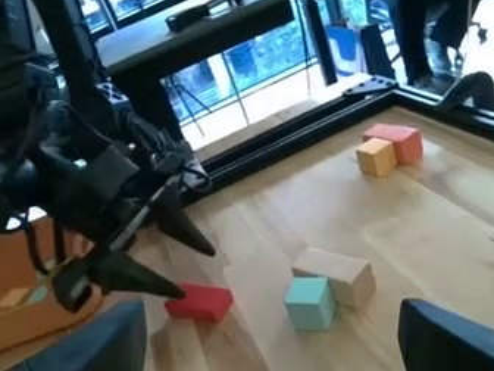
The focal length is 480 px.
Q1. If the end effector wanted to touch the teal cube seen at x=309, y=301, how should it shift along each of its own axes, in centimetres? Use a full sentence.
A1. Go 4.7 centimetres to the right, 11.8 centimetres down and 22.7 centimetres forward.

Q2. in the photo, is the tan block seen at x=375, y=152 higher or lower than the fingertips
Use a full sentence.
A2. The tan block seen at x=375, y=152 is higher in the photo.

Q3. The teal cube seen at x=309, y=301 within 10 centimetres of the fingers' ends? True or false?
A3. false

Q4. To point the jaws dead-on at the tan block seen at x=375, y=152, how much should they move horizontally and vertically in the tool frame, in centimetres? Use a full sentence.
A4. It's 14.2 centimetres to the right and 4.1 centimetres down in the gripper's frame.

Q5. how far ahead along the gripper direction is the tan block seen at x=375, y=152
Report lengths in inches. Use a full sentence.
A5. The approach-axis offset between the TCP and the tan block seen at x=375, y=152 is 16.5 inches.

